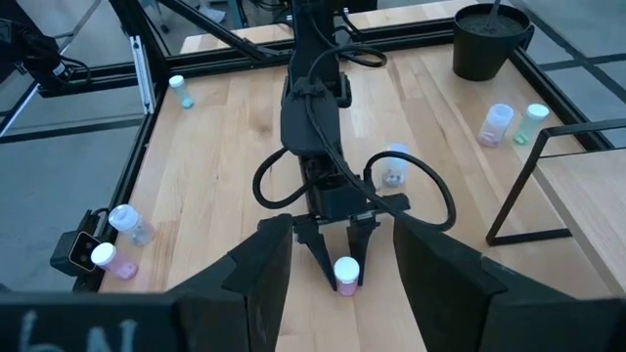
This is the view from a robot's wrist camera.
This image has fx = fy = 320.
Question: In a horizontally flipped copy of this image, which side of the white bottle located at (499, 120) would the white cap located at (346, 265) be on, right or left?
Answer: Right.

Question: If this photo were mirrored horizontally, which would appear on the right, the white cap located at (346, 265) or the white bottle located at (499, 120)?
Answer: The white cap.

